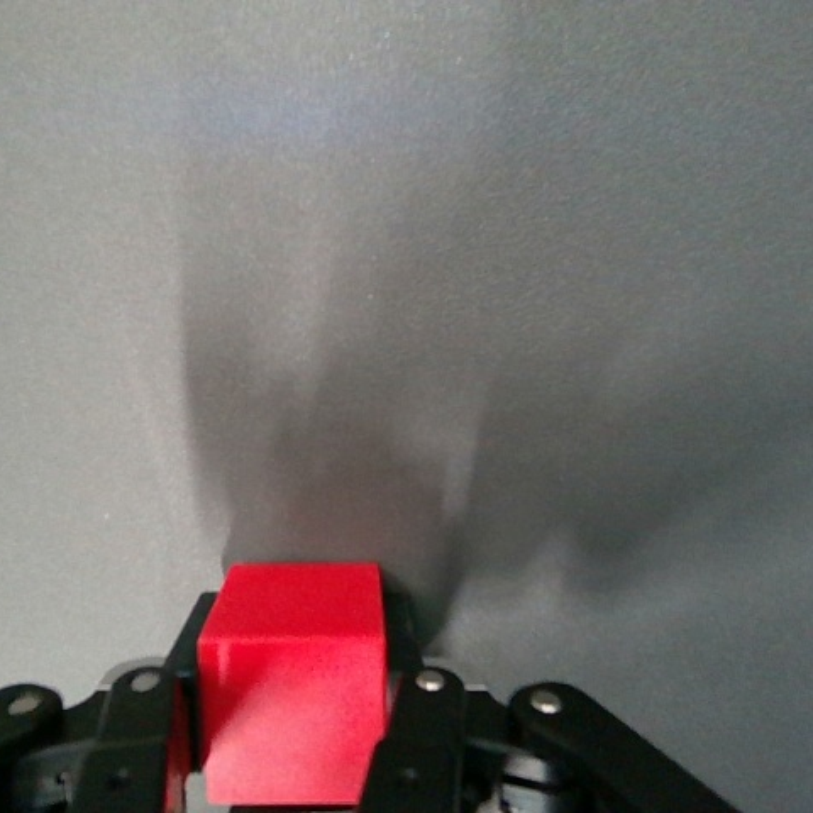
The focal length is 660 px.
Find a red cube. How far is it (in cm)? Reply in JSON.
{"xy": [292, 636], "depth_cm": 12.1}
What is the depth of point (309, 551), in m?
0.15
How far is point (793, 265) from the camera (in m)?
0.12
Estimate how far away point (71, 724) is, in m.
0.11
